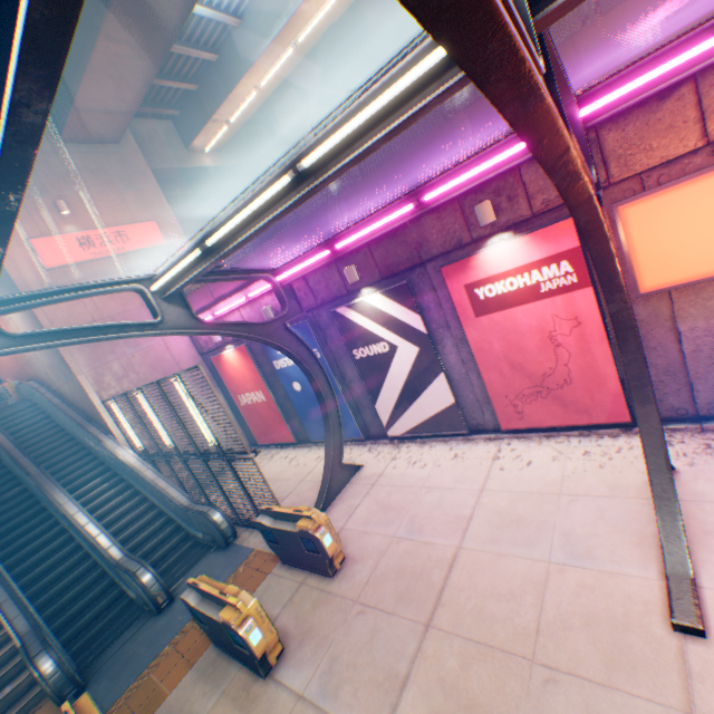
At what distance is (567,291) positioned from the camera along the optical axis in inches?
271

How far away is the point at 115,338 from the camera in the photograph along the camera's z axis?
658cm

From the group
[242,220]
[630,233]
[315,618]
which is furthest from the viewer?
[315,618]

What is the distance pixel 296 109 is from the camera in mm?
33688

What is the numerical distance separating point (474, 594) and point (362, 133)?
6650 mm

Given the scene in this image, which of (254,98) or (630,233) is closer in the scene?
(630,233)

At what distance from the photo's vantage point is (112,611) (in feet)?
29.6

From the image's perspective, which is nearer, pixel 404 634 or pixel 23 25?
pixel 23 25

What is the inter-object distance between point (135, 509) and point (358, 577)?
8434 mm

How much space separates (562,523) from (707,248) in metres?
4.94

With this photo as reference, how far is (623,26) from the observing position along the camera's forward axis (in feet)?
17.1

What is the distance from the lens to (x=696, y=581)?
14.9 ft

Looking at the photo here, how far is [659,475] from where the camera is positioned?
5262 mm

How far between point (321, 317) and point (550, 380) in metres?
6.31

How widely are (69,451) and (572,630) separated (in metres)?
15.7

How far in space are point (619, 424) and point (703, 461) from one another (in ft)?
5.06

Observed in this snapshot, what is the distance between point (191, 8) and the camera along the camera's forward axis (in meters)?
10.2

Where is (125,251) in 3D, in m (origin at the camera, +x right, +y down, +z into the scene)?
(-9.06, -4.13, 13.97)

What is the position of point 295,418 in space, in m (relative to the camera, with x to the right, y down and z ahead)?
(-2.39, 2.39, 13.79)

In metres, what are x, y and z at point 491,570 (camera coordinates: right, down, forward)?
(2.21, 3.51, 5.86)

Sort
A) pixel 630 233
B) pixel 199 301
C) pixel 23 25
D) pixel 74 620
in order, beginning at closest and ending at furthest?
pixel 23 25, pixel 630 233, pixel 74 620, pixel 199 301

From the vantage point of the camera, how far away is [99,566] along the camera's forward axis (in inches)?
391

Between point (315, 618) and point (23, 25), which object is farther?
point (315, 618)
